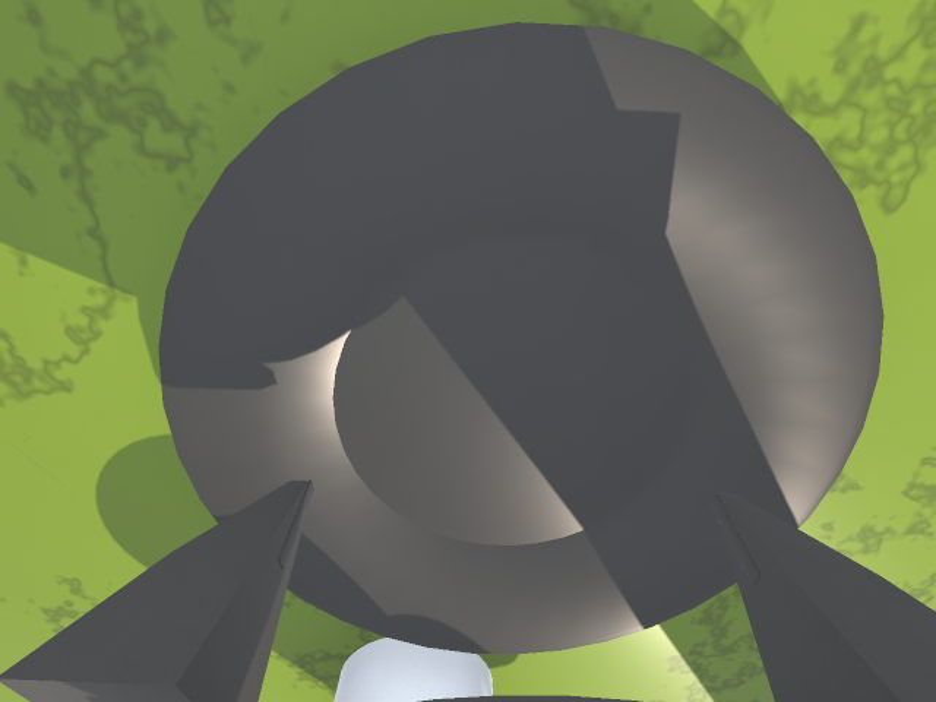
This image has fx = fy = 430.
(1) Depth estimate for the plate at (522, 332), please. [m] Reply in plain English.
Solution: The depth is 0.118 m.
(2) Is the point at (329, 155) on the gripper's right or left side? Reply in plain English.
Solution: That's left.
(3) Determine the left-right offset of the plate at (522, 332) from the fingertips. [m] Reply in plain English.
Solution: About 0.003 m right, I think.
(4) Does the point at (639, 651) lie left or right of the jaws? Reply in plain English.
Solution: Going by the photo, right.
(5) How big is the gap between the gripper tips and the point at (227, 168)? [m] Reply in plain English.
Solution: Around 0.096 m to the point at (227, 168).
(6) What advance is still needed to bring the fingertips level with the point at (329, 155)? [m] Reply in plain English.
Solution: Close to 0.028 m.
